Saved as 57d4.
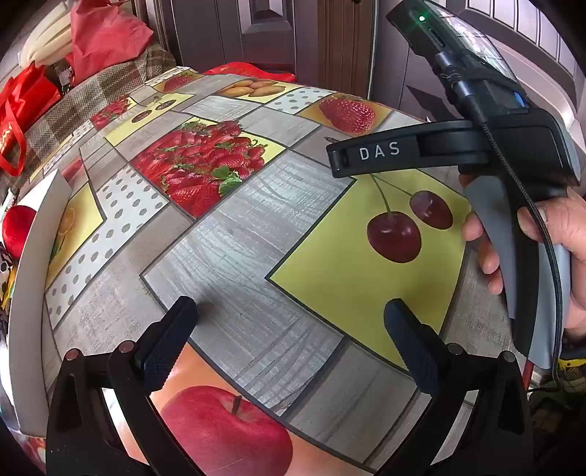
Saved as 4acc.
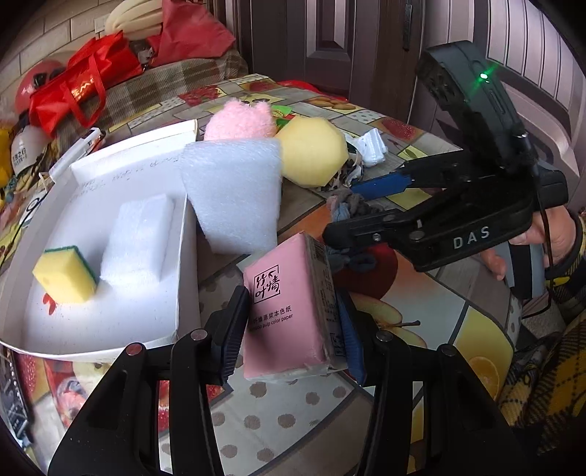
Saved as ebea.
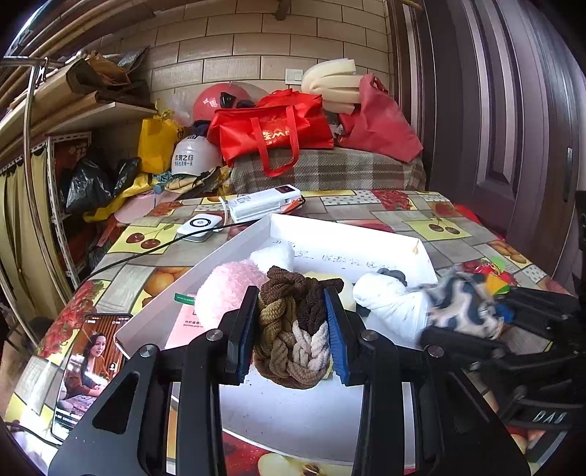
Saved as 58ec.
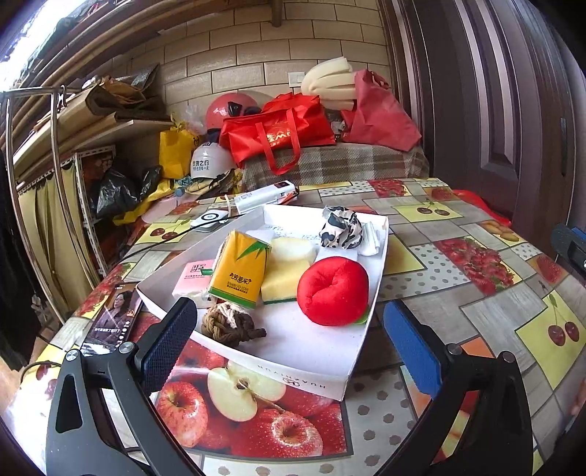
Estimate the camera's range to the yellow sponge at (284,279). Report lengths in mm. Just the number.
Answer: 236
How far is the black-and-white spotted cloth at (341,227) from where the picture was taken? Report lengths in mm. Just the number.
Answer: 294
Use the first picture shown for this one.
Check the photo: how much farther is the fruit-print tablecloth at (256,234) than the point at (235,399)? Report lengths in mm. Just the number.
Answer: 53
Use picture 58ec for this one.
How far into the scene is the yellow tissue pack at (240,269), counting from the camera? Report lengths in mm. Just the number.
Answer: 220
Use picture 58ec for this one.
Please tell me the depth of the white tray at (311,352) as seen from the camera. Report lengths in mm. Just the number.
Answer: 182
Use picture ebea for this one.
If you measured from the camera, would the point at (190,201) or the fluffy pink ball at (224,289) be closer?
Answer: fluffy pink ball at (224,289)
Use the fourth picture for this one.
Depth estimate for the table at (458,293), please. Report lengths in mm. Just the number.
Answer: 217
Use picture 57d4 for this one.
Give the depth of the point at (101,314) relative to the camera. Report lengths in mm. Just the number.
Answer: 106
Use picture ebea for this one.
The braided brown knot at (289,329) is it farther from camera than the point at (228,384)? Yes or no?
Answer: yes
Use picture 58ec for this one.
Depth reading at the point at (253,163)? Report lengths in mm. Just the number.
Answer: 776
